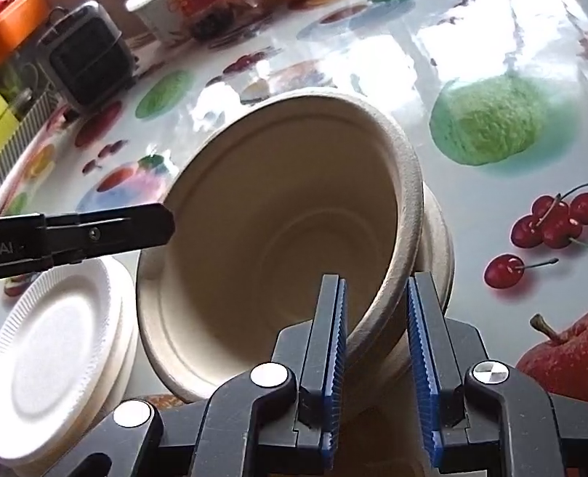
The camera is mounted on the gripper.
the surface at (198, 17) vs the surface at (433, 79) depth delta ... 23.7 centimetres.
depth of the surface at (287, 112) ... 19.0 centimetres.
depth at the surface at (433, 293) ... 10.9 centimetres.
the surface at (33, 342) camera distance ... 30.2 centimetres.
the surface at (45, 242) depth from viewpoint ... 13.4 centimetres.
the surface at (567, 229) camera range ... 17.9 centimetres.
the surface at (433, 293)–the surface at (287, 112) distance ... 11.3 centimetres.
